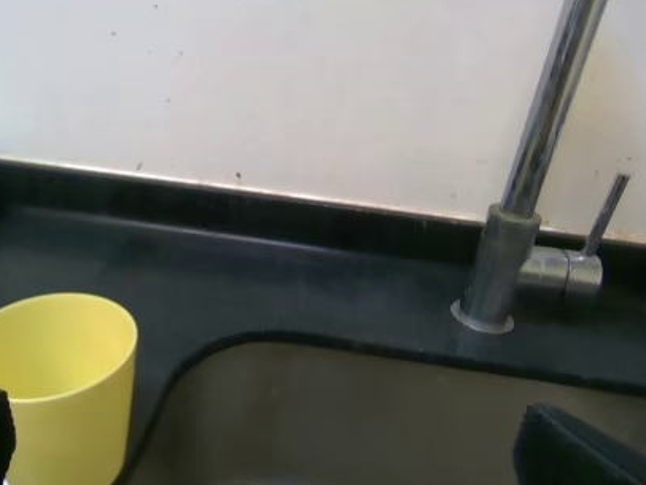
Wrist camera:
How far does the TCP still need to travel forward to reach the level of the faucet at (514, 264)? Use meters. 0.258 meters
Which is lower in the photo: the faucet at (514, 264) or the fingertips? The fingertips
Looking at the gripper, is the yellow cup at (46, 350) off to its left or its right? Left
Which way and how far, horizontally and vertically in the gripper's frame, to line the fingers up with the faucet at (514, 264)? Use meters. Right: 0.175 meters / down: 0.119 meters
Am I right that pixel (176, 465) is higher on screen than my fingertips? No
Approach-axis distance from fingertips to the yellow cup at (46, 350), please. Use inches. 5.3 inches
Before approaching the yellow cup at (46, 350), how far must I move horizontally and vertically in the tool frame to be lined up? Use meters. Left: 0.118 meters / down: 0.102 meters
